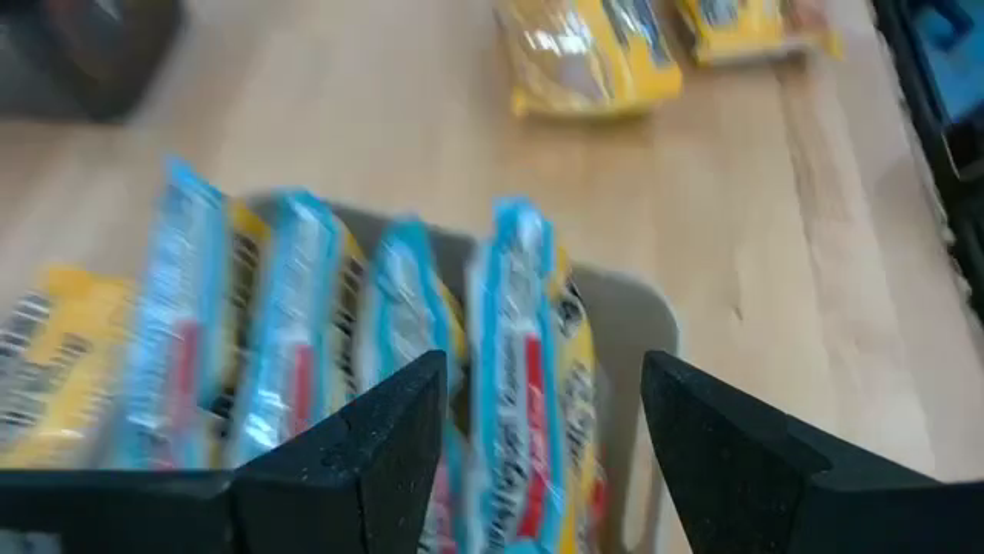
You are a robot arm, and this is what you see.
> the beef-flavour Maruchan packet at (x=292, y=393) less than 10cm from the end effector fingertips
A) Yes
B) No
A
